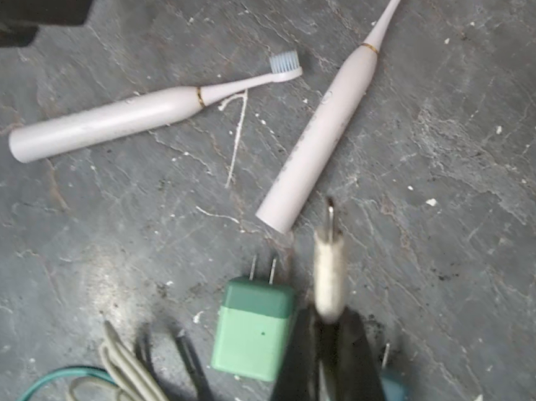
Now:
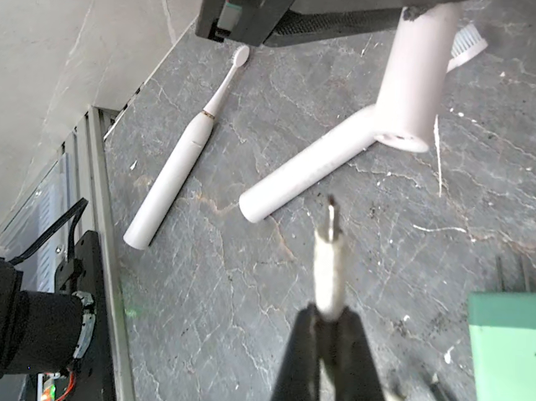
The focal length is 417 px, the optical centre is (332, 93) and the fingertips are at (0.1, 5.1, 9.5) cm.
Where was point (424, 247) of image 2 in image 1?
[200, 228]
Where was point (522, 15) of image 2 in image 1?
[335, 56]
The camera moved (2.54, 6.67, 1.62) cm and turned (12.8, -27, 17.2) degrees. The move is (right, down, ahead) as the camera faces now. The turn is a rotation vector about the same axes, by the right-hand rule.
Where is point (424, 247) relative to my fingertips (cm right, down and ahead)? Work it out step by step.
Match in image 1: (200, 228)
Lens distortion: small
With the camera's turn undone = (200, 228) rotated by (-12.8, 27, -17.2) degrees = (462, 345)
Parallax in y = 345 − 247 = 98 px
Pixels from centre = 345 − 93 = 252 px
Depth = (focal length × move down − pixels from centre × move ahead) ÷ parallax = (417 × 6.67 − 252 × 1.62) ÷ 98 = (2781.39 − 408.24) ÷ 98 = 2373.15 ÷ 98 = 24.2 cm
Right of the camera ≈ 5.4 cm
Down from the camera ≈ 8.4 cm
From the fingertips = (right, down, depth) − fingertips = (5.4, 8.4, 24.2) − (0.1, 5.1, 9.5) = (5.3, 3.3, 14.7) cm
Between the fingers? no
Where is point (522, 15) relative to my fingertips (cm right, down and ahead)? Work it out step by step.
Match in image 1: (335, 56)
Lens distortion: small
With the camera's turn undone = (335, 56) rotated by (-12.8, 27, -17.2) degrees = (548, 119)
Parallax in y = 119 − 15 = 104 px
Pixels from centre = 119 − 93 = 26 px
Depth = (focal length × move down − pixels from centre × move ahead) ÷ parallax = (417 × 6.67 − 26 × 1.62) ÷ 104 = (2781.39 − 42.12) ÷ 104 = 2739.27 ÷ 104 = 26.3 cm
Right of the camera ≈ 12.1 cm
Down from the camera ≈ -4.6 cm
From the fingertips = (right, down, depth) − fingertips = (12.1, -4.6, 26.3) − (0.1, 5.1, 9.5) = (12.0, -9.7, 16.8) cm
Between the fingers? no
